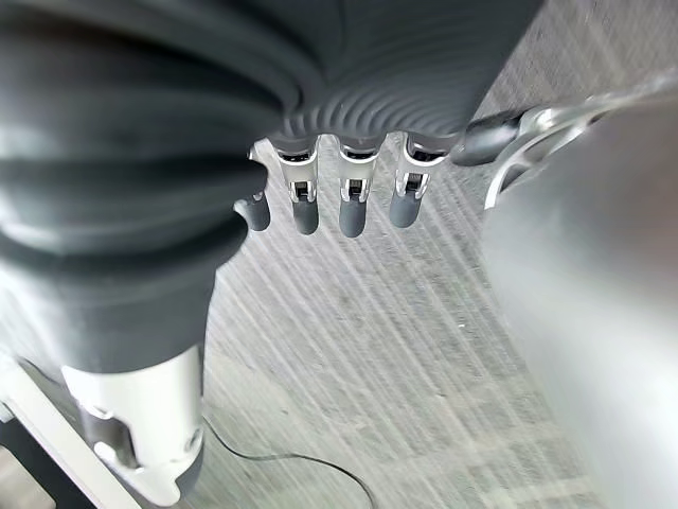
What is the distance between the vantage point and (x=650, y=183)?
139mm

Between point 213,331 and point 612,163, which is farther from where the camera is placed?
point 213,331

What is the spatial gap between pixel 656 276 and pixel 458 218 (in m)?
0.461

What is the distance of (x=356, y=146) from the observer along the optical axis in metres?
0.140

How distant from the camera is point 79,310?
50 mm

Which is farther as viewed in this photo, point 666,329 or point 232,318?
point 232,318

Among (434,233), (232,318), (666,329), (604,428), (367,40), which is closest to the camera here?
(367,40)

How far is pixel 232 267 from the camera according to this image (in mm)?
778

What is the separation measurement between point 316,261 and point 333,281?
5.5cm

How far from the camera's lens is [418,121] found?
0.290ft

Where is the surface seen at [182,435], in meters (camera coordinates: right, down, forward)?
(-0.031, 0.037, 0.075)

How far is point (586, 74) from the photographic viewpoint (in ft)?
1.454

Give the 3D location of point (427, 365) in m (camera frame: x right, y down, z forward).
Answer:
(0.216, 0.192, 0.688)

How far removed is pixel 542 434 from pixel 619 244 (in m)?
0.680

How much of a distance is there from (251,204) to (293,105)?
0.093 m

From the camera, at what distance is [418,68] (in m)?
0.067

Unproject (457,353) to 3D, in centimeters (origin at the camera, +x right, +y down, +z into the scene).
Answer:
(26.4, 16.0, 65.5)

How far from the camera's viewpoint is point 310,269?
705mm

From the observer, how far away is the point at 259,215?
0.181 meters

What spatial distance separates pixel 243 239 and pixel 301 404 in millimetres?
860

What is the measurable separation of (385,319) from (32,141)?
0.675m

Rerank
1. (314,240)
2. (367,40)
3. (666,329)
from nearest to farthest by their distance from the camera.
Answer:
(367,40), (666,329), (314,240)

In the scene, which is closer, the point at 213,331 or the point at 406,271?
the point at 406,271
